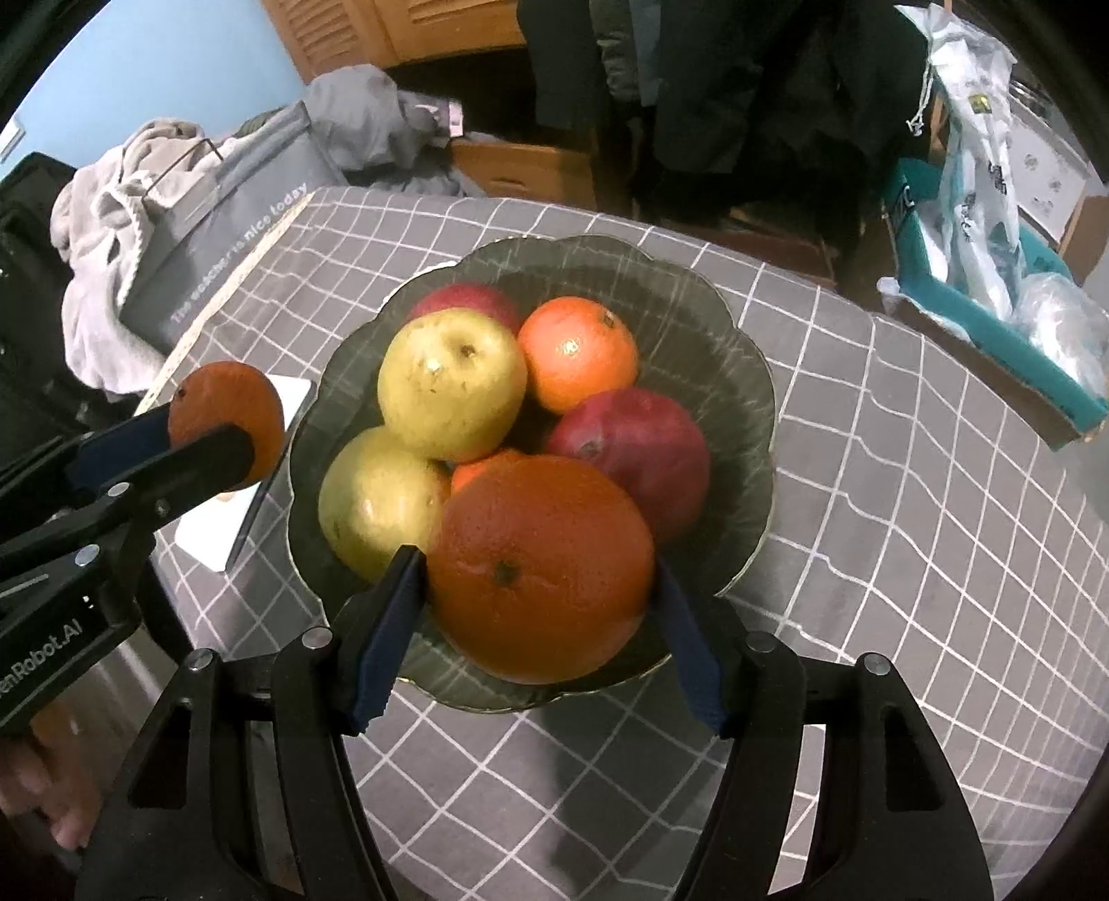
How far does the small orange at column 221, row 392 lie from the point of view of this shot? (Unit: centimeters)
Close to 10.7 cm.
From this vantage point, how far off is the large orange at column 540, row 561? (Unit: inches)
3.8 in.
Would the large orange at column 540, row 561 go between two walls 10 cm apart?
Yes.
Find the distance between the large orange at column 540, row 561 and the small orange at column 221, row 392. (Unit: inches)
Around 4.3 in.
